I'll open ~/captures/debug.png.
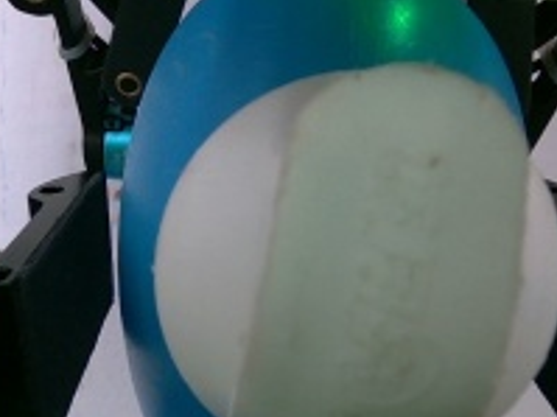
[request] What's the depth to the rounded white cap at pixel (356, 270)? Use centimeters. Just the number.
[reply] 5.5
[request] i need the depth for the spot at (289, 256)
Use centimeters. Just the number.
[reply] 5.5
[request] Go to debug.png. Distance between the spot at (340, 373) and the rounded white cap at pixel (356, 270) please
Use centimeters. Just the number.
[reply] 1.0
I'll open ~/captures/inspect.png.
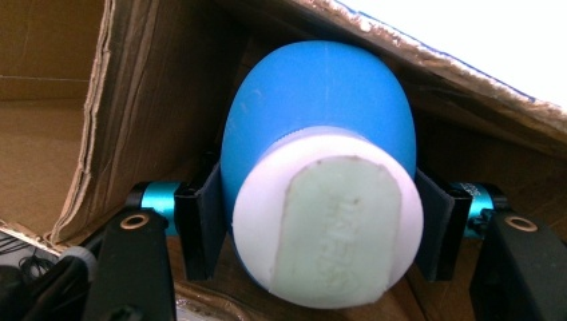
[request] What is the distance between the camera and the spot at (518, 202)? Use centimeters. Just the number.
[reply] 11.1
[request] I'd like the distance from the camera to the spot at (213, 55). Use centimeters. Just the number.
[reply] 15.7
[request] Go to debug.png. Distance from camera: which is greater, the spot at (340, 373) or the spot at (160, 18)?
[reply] spot at (160, 18)
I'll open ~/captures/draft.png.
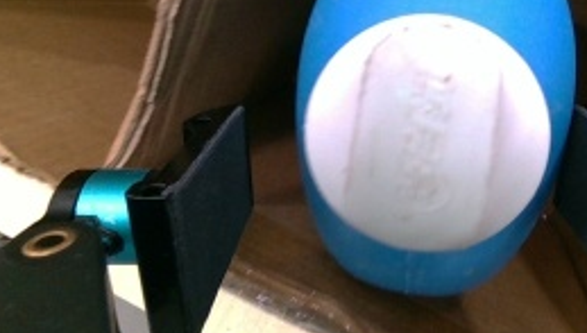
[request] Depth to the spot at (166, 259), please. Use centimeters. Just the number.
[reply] 7.6
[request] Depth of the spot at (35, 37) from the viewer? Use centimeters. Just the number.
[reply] 18.0
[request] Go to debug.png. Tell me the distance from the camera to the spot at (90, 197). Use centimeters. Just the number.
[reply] 9.9
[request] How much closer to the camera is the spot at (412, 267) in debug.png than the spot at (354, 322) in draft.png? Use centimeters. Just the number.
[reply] 5.8
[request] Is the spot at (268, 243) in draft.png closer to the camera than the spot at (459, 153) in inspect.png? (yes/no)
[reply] Yes.
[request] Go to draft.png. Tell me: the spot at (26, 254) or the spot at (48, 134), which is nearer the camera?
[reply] spot at (26, 254)
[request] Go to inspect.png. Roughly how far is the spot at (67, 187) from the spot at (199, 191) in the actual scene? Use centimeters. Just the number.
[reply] 8.0
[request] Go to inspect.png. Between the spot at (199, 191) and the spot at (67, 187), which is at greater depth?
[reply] spot at (67, 187)
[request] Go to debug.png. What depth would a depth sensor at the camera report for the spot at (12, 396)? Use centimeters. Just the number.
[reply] 7.6
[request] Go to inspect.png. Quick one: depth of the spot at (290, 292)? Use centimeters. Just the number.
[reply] 6.3
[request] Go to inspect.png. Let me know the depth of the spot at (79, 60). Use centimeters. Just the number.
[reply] 19.7
